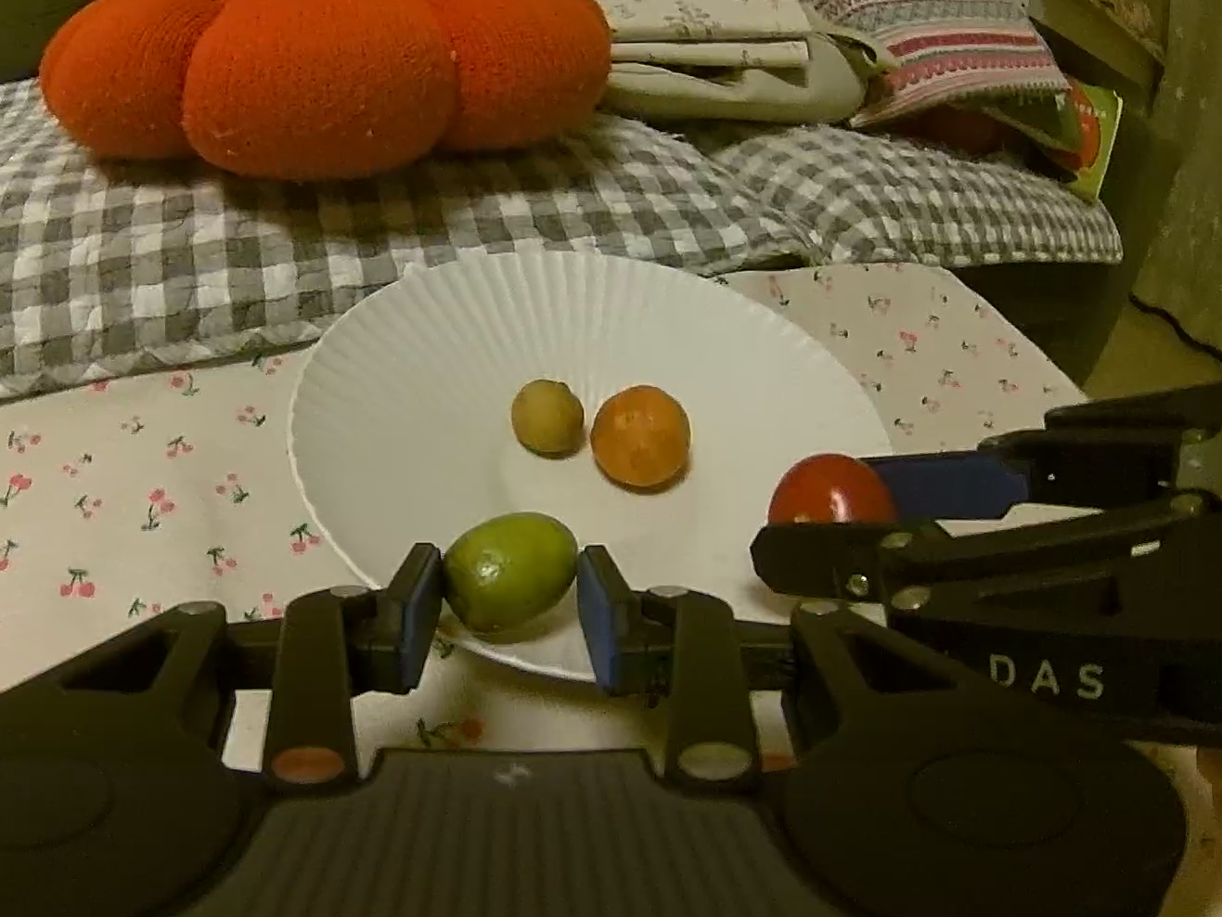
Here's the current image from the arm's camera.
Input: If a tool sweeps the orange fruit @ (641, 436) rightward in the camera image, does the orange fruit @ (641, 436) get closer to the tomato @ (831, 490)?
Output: yes
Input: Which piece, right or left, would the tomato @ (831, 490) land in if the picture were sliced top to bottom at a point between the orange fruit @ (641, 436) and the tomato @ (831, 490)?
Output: right
